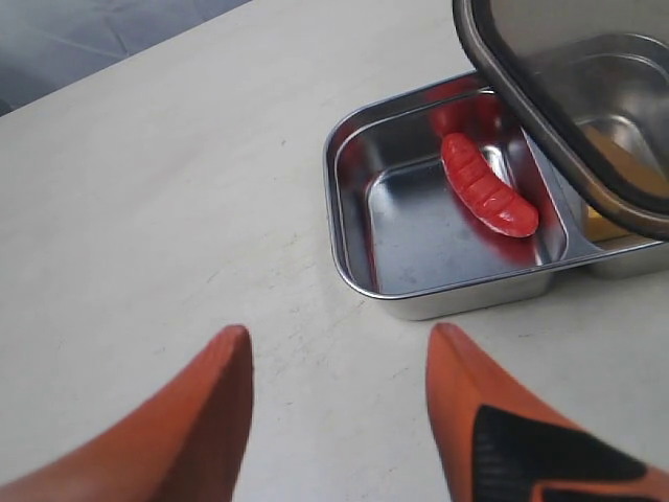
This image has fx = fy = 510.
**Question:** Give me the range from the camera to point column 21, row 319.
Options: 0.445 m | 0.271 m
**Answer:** 0.445 m

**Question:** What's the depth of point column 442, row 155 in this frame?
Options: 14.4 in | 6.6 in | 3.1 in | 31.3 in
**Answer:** 14.4 in

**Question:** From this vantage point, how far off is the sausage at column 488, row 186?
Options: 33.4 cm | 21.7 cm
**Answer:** 33.4 cm

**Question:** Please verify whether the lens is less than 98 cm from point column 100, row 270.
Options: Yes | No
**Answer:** Yes

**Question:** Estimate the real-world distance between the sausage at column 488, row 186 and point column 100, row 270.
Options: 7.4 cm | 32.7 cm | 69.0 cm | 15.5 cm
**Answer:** 32.7 cm

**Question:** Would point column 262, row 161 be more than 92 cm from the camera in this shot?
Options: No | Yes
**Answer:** No

